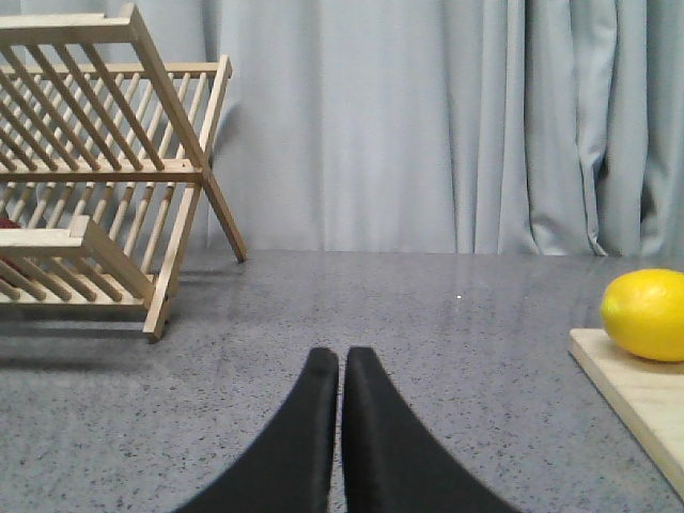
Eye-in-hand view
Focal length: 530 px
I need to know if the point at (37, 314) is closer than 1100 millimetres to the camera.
yes
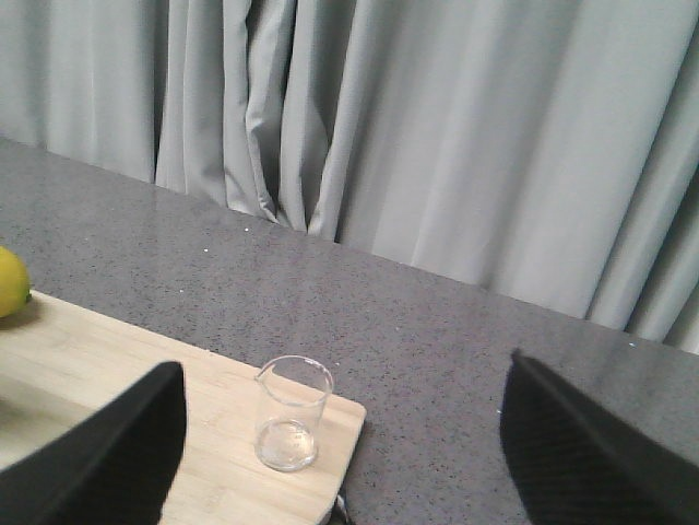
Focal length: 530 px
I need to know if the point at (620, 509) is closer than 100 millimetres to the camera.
yes
